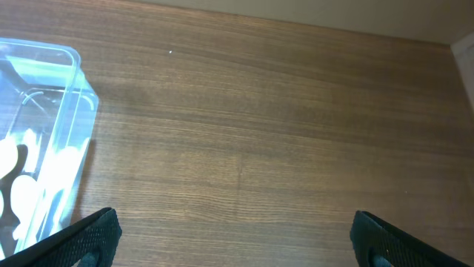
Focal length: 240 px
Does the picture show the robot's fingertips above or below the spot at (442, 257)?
above
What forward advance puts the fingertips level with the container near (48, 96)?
about 28 centimetres
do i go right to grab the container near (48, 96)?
no
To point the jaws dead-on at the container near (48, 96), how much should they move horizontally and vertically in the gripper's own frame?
29 centimetres to the left and 3 centimetres down
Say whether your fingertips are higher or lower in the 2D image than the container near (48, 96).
lower
